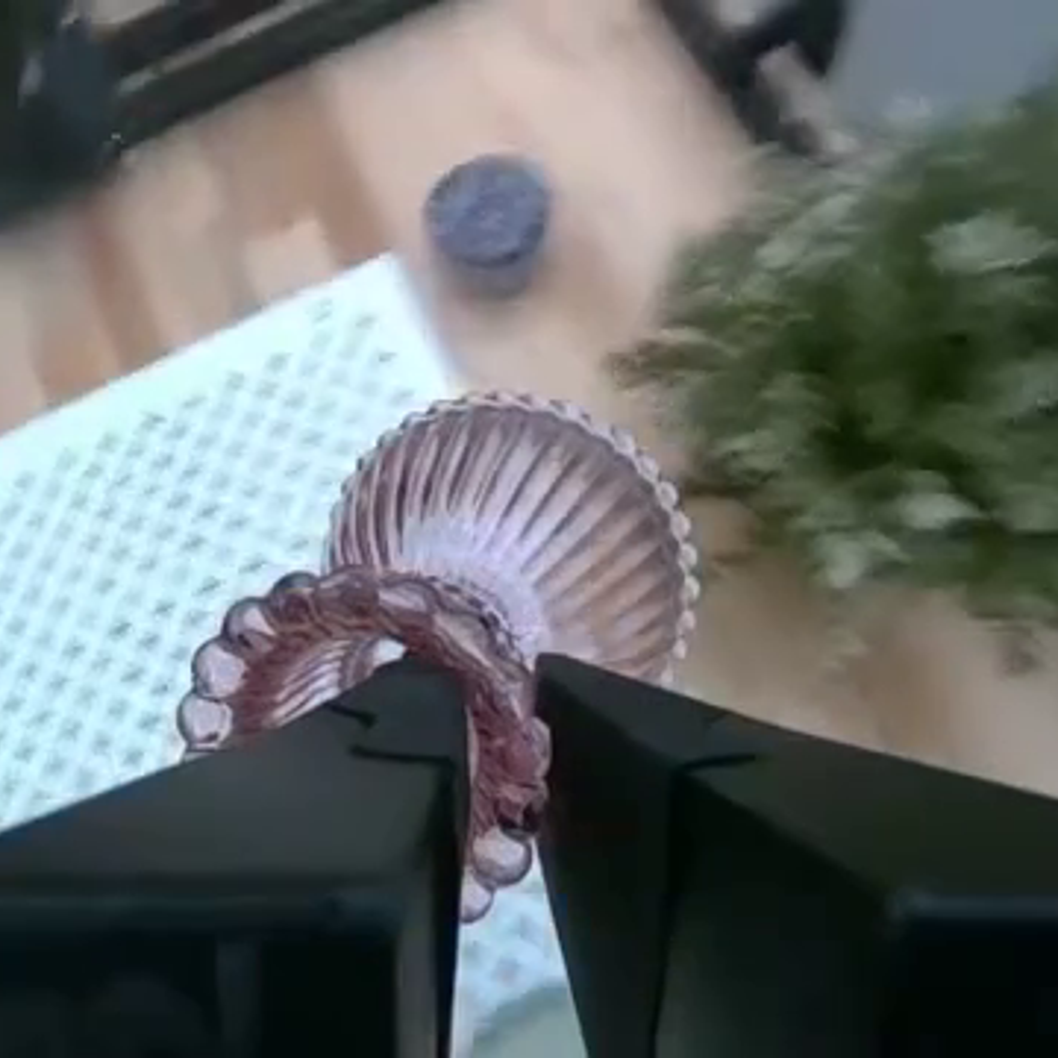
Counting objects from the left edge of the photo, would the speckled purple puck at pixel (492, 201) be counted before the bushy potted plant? yes
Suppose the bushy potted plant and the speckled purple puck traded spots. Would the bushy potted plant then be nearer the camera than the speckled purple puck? no
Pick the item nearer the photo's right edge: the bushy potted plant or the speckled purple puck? the bushy potted plant
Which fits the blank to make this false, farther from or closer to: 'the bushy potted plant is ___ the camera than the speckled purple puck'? farther from
